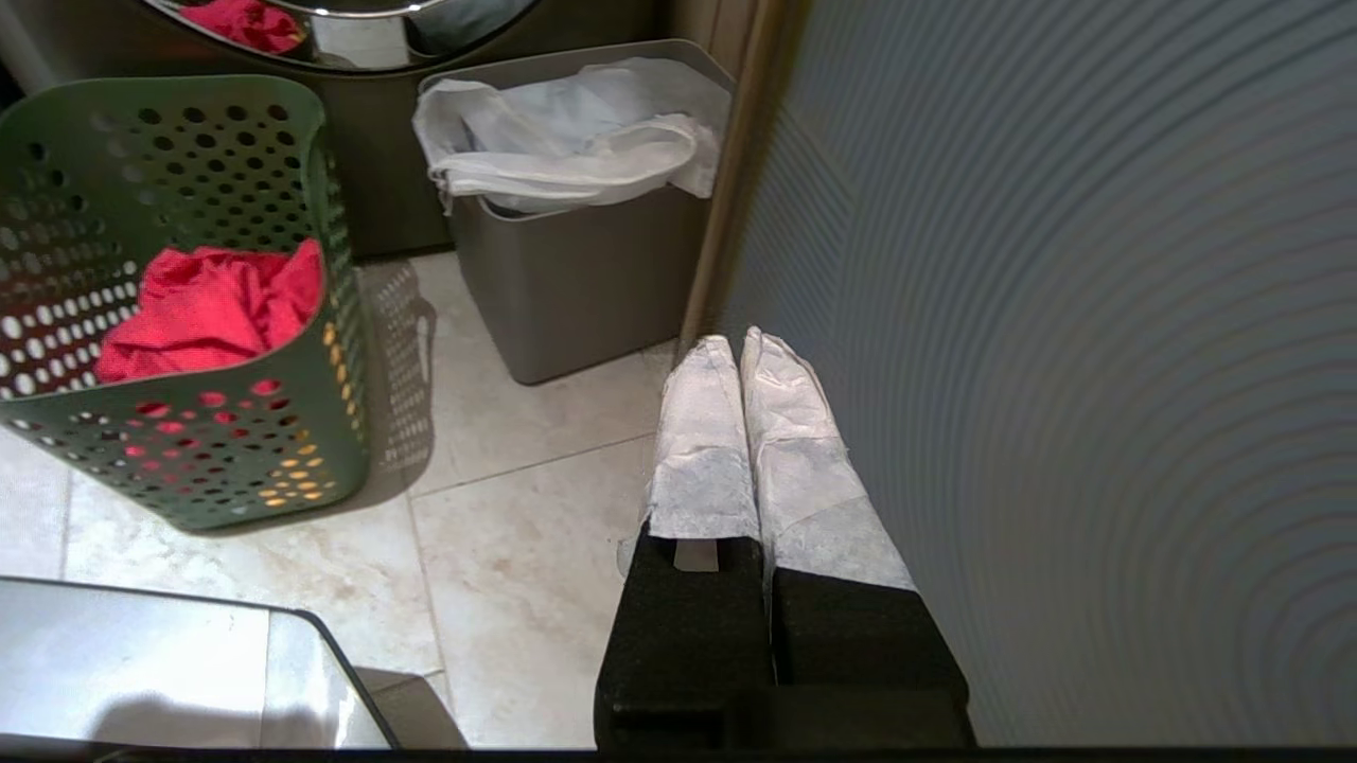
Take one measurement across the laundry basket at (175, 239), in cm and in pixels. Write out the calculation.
Real size ~ 45.9 cm
Endpoints: (168, 79), (188, 529)
Size in pixels = sqrt((188 - 168)**2 + (529 - 79)**2) = 450 px
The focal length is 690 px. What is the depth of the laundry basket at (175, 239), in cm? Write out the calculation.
Depth = focal length * real size / size in pixels = 690 * 45.9 / 450 = 70.4 cm
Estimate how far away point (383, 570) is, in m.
0.737
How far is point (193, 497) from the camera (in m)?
0.650
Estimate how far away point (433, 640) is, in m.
0.702
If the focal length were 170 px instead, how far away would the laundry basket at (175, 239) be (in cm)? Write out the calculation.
Depth = focal length * real size / size in pixels = 170 * 45.9 / 450 = 17.3 cm
